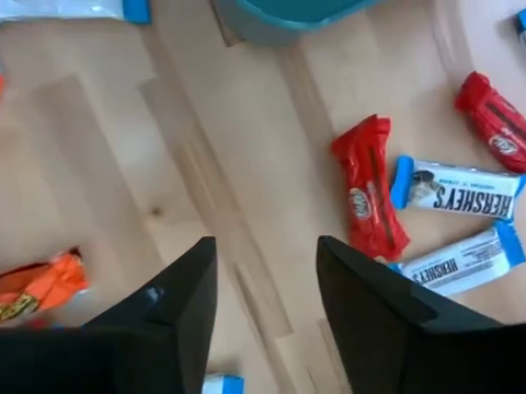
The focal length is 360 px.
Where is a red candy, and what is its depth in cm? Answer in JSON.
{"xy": [379, 239], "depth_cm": 21.3}
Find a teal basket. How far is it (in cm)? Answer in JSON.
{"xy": [270, 22], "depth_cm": 13.3}
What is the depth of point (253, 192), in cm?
22.1
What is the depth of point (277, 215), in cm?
22.4
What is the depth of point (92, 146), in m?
0.21
